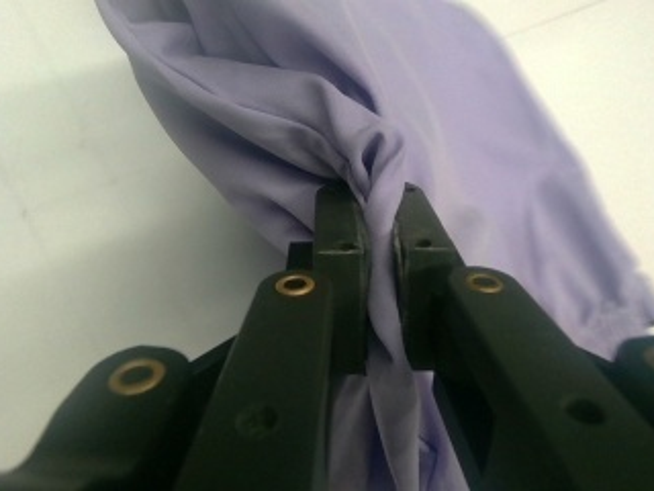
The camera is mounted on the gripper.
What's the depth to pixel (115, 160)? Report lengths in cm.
16.7 cm.
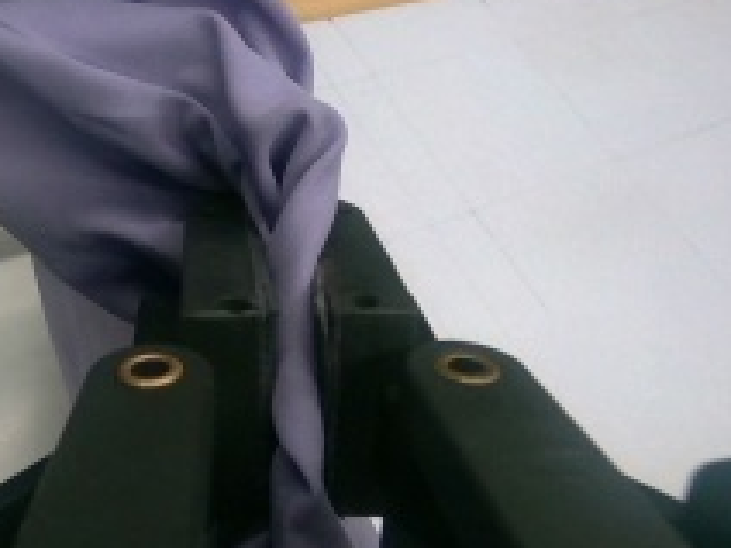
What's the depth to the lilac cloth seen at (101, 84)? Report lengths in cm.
10.5 cm.
